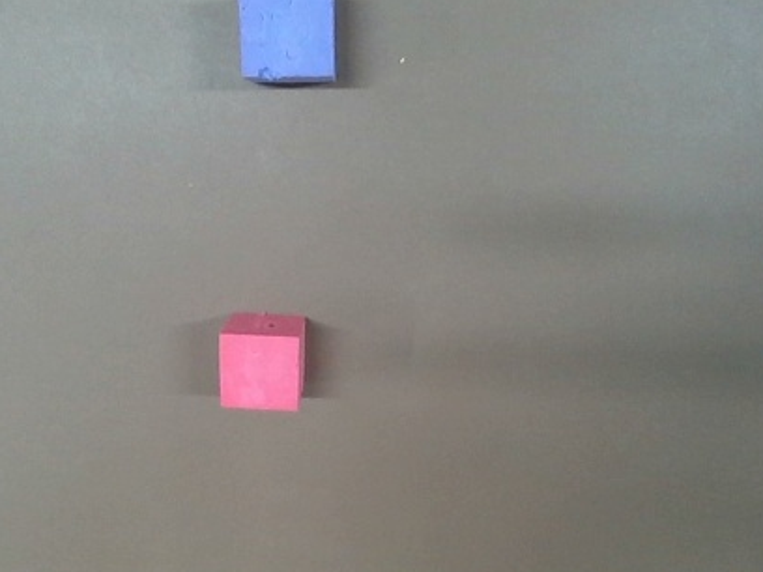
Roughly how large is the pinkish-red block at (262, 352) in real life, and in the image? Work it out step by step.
Physical size ~ 7.6 cm
Opposite edges: (262, 314), (262, 408)
Apparent size = 408 - 314 = 94 px
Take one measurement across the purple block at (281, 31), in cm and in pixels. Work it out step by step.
Physical size ~ 6.0 cm
Opposite edges: (241, 34), (333, 29)
Apparent size = sqrt((333 - 241)**2 + (34 - 29)**2) = 92 px
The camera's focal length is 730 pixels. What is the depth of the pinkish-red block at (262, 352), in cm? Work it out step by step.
Depth = focal length * physical size / apparent size = 730 * 7.6 / 94 = 59.0 cm
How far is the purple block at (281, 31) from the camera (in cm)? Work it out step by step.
Depth = focal length * physical size / apparent size = 730 * 6.0 / 92 = 47.6 cm
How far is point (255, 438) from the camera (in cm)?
62.4
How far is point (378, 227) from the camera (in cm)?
56.5
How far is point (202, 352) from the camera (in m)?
0.602
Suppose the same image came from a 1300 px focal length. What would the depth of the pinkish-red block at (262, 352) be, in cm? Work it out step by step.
Depth = focal length * physical size / apparent size = 1300 * 7.6 / 94 = 105.1 cm
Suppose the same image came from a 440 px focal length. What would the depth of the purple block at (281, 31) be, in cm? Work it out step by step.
Depth = focal length * physical size / apparent size = 440 * 6.0 / 92 = 28.7 cm
